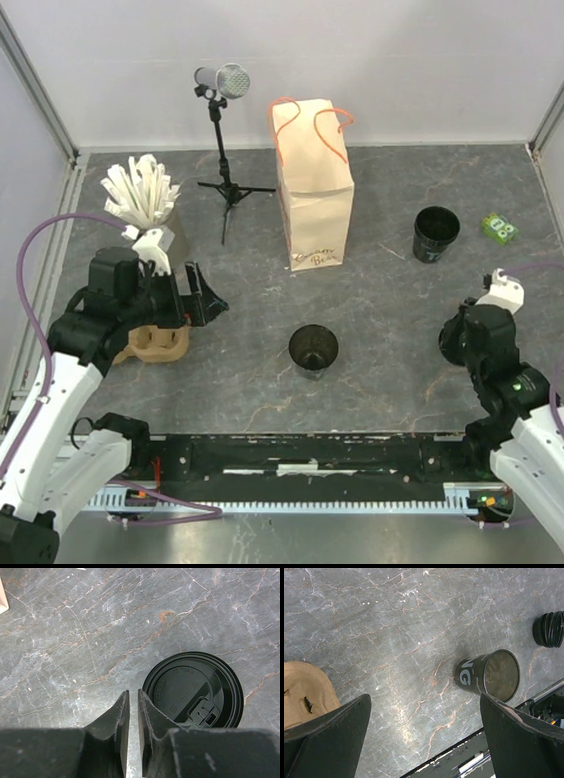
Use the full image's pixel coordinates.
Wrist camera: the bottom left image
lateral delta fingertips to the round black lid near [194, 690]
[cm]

right 6.3

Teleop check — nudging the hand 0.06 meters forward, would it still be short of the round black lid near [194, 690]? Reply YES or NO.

NO

